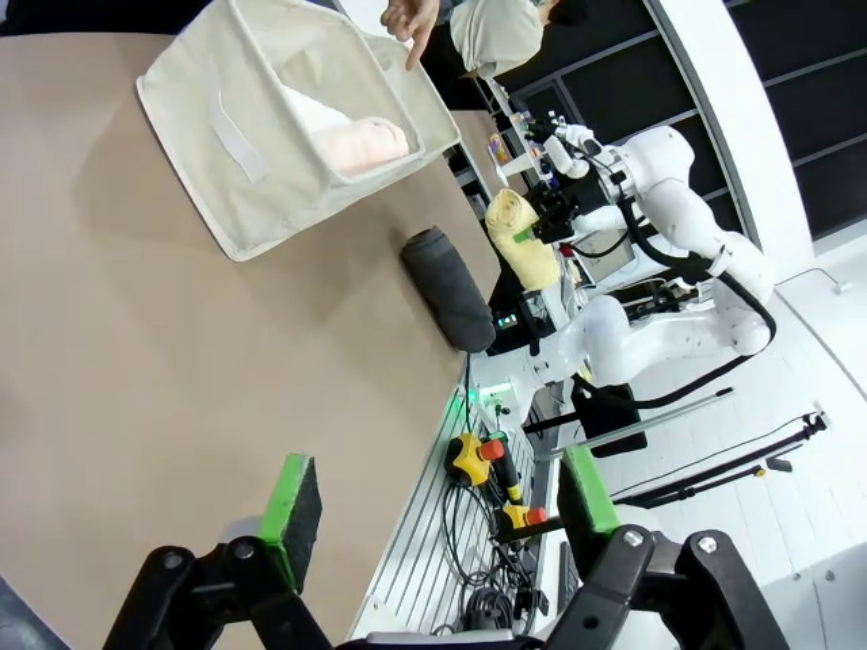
Question: I'd like the real length of the grey towel, please. Answer in inches. Format: JSON
Answer: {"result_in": 8.2}

Question: Does the grey towel have a width larger than 5.8 inches? Format: JSON
Answer: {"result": false}

Question: At what distance from the camera does the basket appear in inches? Format: JSON
Answer: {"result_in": 14.3}

